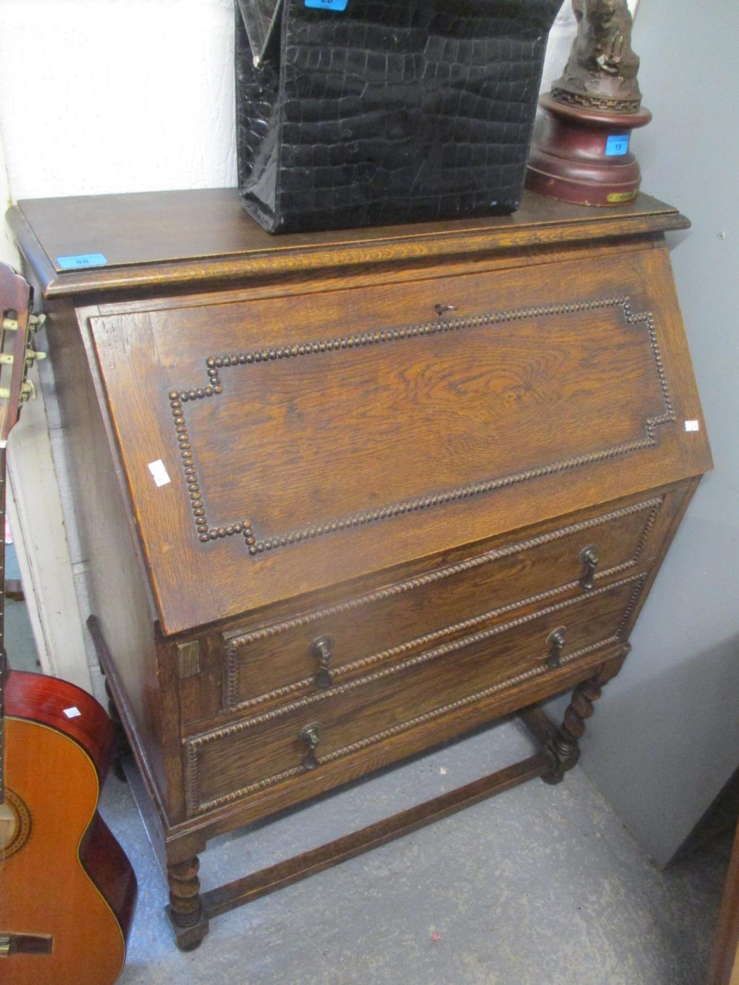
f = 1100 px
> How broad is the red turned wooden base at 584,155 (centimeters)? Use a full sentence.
The breadth of the red turned wooden base at 584,155 is about 13.8 centimeters.
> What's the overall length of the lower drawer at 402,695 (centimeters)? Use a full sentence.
The real-world length of the lower drawer at 402,695 comes to approximately 62.2 centimeters.
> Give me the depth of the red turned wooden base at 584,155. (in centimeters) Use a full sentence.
The estimated depth of the red turned wooden base at 584,155 from the camera is 141.5 centimeters.
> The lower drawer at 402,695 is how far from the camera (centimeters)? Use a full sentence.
The lower drawer at 402,695 lies at roughly 140.5 centimeters from the camera.
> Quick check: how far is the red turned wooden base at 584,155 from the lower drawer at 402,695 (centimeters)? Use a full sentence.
In the real scene, the red turned wooden base at 584,155 and the lower drawer at 402,695 are separated by 73.5 centimeters, point to point.
